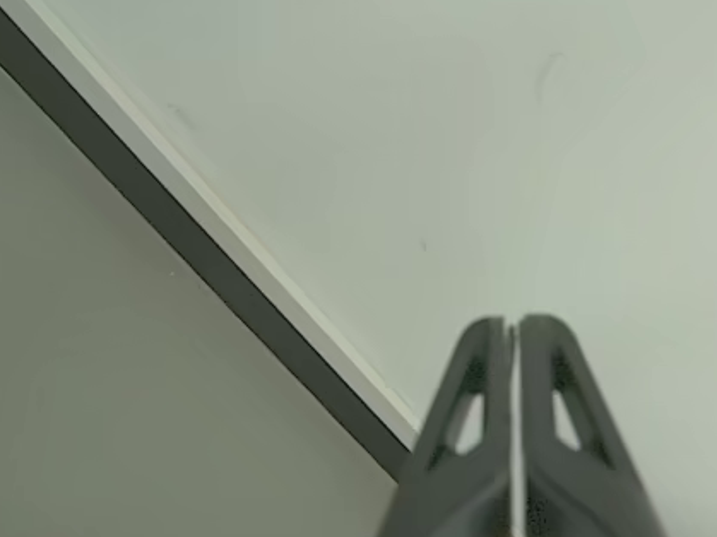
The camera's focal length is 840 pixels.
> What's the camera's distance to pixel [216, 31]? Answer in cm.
65.2 cm
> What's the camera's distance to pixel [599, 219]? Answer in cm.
64.2 cm
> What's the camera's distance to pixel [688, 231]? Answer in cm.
62.5 cm
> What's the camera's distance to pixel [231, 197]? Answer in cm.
72.9 cm
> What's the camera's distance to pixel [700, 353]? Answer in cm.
67.8 cm
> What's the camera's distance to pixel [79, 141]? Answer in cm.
73.5 cm
